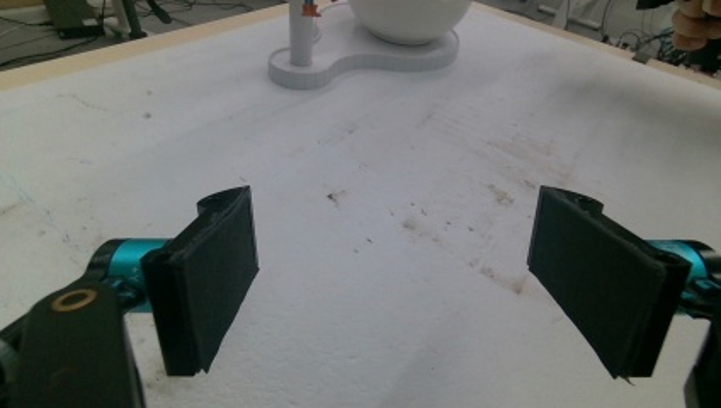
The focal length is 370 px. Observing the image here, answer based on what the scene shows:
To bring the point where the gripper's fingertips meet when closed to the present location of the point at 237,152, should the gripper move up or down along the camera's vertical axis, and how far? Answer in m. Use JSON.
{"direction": "up", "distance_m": 0.041}

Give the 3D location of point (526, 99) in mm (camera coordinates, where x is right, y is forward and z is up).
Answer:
(167, 367, 103)

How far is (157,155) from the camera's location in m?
0.234

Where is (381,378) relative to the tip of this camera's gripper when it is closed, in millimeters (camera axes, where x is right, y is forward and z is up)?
(-1, 40, -66)

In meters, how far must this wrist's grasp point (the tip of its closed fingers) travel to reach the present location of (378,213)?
0.110

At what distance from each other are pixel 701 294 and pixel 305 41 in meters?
0.312

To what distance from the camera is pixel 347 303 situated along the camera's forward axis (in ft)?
0.576

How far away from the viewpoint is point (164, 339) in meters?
0.070

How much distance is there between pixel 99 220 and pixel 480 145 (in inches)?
10.25

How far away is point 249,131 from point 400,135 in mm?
114

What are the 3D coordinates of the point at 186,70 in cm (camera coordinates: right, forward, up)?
(-15.1, 32.1, 11.6)

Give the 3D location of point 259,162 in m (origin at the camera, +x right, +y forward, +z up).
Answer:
(-0.066, 0.243, 0.027)

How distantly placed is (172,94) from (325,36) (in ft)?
0.555

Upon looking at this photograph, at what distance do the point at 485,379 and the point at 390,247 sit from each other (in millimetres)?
79

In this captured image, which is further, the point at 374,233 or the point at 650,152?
the point at 650,152

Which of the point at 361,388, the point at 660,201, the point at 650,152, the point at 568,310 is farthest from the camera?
the point at 650,152

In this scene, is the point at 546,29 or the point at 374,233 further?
the point at 546,29

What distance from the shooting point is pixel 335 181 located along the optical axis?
0.239 meters

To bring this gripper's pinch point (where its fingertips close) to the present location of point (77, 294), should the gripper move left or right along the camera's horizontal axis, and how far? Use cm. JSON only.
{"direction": "left", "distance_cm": 5.9}

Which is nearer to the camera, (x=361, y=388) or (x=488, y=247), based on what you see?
(x=361, y=388)

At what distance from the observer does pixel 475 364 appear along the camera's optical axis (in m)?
0.162

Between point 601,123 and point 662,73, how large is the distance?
0.240 metres

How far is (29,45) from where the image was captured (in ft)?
4.997

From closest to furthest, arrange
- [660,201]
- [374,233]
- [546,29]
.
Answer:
[374,233], [660,201], [546,29]

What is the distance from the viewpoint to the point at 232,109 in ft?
0.932

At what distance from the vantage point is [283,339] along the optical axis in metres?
0.159

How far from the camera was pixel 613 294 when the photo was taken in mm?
76
